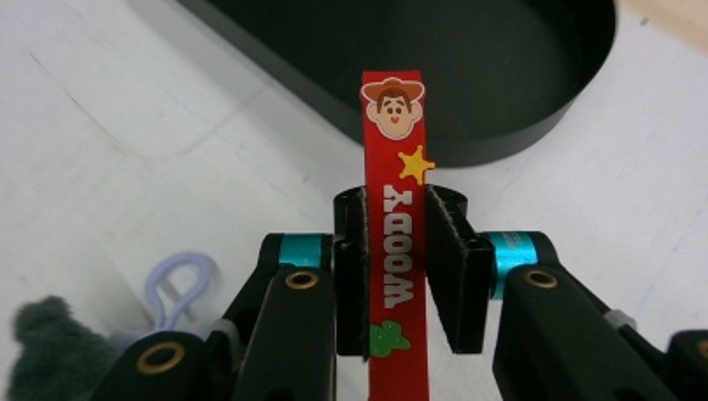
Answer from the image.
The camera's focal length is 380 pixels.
Q1. Looking at this photo, is the spot at pixel column 30, row 196 or the dark fuzzy keychain seen at column 48, row 344 farther from where the picture was taken?
A1. the spot at pixel column 30, row 196

Q2. What's the distance from my viewpoint to the spot at pixel column 312, row 191? Use cm.
A2. 18.2 cm

Q3. Is the black oval tray seen at column 477, row 74 more distant from the camera than 8.3 cm? Yes or no?
A3. yes

Q4. I'm checking: the white mat seen at column 118, row 126 further than 14 cm from the camera? Yes or no?
A4. yes

Q5. At what distance from the camera does the spot at pixel column 18, row 32 appear? Use cm.
A5. 22.2 cm

Q6. Quick check: how far is the dark fuzzy keychain seen at column 48, row 344 from the white mat seen at column 118, row 126? Use cm.
A6. 11.4 cm

